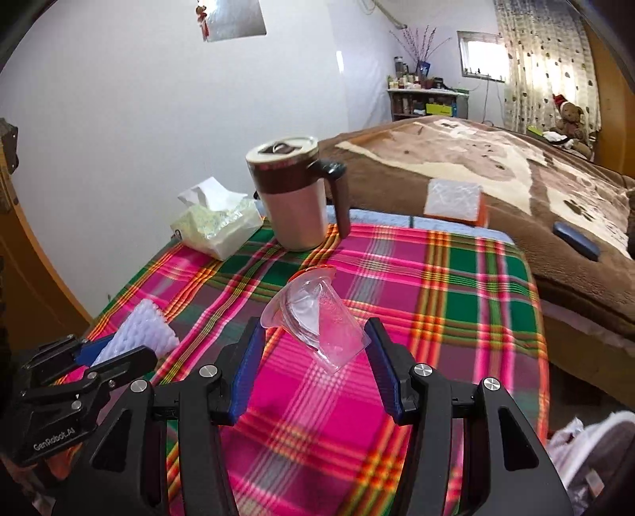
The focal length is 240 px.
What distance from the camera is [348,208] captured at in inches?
10.44

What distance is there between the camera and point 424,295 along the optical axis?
22.5cm

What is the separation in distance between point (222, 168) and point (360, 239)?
1133 millimetres

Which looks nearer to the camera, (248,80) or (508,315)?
(508,315)

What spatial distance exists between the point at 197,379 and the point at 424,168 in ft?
2.317

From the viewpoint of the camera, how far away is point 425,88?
5.533 feet

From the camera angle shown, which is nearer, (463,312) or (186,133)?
(463,312)

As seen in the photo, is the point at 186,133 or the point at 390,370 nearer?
the point at 390,370

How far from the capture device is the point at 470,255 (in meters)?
0.246

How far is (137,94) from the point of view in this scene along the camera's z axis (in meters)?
0.686

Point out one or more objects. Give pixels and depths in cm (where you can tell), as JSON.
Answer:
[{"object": "tissue pack", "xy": [216, 222], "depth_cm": 31.8}, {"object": "brown lidded mug", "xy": [296, 199], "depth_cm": 26.2}, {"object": "white bag", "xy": [587, 449]}, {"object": "brown blanket", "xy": [476, 167], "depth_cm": 58.9}, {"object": "clear plastic cup", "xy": [318, 318]}]

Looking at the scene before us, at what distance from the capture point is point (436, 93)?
5.169ft

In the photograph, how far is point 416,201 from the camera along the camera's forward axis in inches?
18.31

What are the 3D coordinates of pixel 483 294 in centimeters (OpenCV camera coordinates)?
(17.8, 3.2, 20.7)

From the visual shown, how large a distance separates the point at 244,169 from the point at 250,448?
1.357 meters

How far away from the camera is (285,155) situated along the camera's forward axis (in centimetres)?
23.5

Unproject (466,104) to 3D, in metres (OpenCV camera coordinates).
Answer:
(1.470, -1.504, 1.590)

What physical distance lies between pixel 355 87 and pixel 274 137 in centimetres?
88.5
